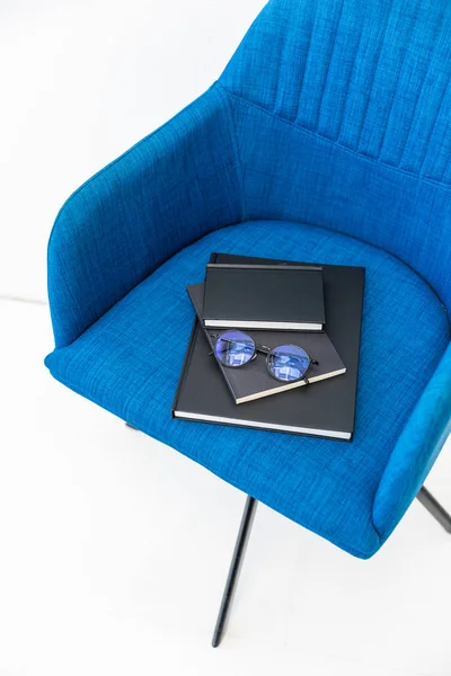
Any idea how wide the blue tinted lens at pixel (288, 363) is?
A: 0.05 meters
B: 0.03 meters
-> A: 0.05 meters
